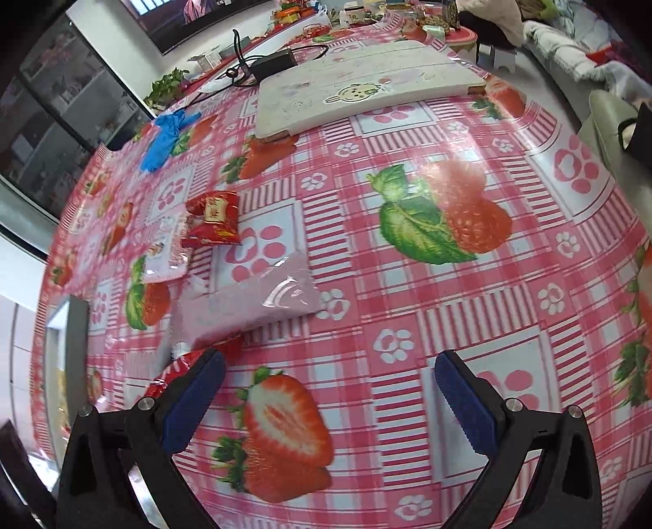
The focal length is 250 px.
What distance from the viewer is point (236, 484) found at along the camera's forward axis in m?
0.11

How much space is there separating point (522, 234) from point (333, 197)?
0.412 ft

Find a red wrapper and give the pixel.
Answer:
(183, 366)

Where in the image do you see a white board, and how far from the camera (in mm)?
(367, 90), 191 mm

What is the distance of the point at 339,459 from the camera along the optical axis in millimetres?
106

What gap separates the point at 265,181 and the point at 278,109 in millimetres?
102

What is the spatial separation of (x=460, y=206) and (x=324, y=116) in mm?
145

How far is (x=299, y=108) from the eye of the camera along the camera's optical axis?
206mm

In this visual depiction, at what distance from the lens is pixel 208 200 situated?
0.532ft

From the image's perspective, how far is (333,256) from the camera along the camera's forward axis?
14.8 cm

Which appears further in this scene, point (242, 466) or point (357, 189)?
point (357, 189)

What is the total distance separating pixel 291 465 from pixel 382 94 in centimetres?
29.1

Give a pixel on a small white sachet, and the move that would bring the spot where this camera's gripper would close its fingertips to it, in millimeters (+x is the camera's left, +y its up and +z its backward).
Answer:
(165,256), offset (132, 54, -42)

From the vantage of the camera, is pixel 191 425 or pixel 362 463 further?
pixel 362 463

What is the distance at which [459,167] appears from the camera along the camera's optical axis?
14.5 centimetres

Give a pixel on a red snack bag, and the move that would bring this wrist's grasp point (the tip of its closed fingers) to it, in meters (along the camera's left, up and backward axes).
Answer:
[214, 220], offset (0.078, 0.076, -0.025)

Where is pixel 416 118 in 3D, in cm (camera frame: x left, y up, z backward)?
(-7.5, 13.7, -17.4)

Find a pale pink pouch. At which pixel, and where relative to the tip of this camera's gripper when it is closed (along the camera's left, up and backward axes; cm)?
[253,305], offset (4.4, 2.1, -0.8)

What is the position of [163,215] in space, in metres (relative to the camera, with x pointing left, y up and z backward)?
(0.180, 0.069, -0.226)

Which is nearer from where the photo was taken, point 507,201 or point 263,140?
point 507,201

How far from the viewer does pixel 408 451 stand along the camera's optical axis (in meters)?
0.10

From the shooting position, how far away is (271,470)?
0.11 meters
